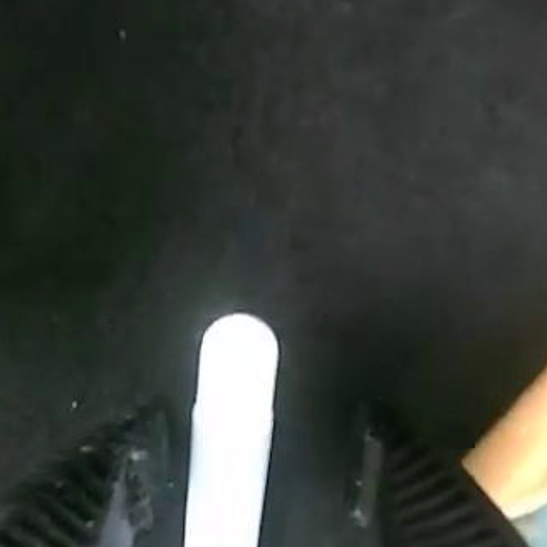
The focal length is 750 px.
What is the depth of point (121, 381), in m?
0.12
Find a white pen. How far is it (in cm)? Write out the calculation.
Location: (229, 442)
Edges: (184, 525), (259, 534)
Size in the image = sqrt((259 - 184)^2 + (534 - 525)^2) = 76 px
Real size ≈ 1.3 cm
Distance from the camera = focal length * real size / size in the image = 750 * 1.3 / 76 = 12.8 cm
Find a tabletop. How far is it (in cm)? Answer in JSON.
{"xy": [450, 106], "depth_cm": 10.0}
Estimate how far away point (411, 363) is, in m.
0.12
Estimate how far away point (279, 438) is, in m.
0.13
